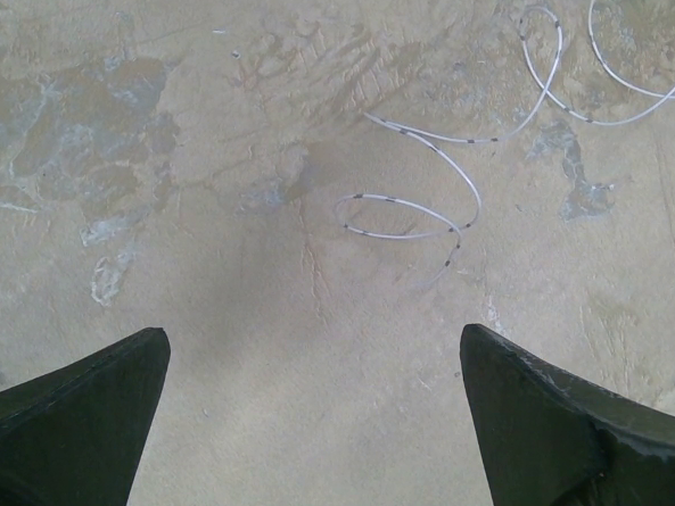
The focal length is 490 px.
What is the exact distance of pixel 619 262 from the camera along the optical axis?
0.27m

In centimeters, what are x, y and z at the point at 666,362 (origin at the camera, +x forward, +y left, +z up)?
(27.3, -18.6, -6.2)

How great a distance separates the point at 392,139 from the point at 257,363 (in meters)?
0.13

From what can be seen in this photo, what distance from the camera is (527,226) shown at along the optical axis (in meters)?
0.26

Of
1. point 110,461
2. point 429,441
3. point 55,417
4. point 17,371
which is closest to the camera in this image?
point 55,417

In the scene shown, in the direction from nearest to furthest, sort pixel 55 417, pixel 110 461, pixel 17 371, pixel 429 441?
1. pixel 55 417
2. pixel 110 461
3. pixel 17 371
4. pixel 429 441

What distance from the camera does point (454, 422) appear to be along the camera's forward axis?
25.0cm

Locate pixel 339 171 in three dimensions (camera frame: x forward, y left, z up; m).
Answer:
(0.243, -0.001, 0.041)

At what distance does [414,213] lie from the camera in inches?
9.82

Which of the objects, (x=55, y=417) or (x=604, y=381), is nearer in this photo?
(x=55, y=417)

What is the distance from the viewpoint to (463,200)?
254 millimetres

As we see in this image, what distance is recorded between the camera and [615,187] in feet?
0.89

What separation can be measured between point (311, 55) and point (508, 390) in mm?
192

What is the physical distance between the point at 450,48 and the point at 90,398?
234 mm

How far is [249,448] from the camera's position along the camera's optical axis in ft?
0.76

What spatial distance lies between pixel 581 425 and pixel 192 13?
237mm

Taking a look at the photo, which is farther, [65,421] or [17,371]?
[17,371]

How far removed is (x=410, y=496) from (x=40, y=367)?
0.19 m

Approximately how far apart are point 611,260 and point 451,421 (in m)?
0.13

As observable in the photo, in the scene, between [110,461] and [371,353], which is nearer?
[110,461]

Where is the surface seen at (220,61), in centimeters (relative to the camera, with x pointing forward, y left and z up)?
(23.4, 5.6, 9.2)

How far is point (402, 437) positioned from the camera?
0.24 meters

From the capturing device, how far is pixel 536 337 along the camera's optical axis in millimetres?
260
